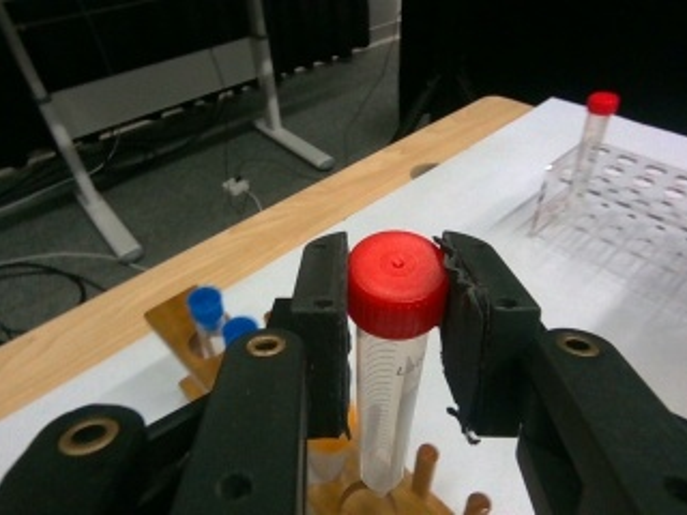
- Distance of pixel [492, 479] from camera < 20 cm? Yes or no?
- no
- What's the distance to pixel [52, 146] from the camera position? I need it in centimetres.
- Maybe 192.9 cm.
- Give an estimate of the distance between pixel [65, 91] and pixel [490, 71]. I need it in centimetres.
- Roughly 132.0 cm in a straight line.
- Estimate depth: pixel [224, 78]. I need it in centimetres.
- The camera is 174.1 cm from pixel [224, 78].
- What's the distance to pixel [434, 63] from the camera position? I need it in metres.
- That's 1.534 m.
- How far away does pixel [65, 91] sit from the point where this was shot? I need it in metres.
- I'd say 1.440 m.
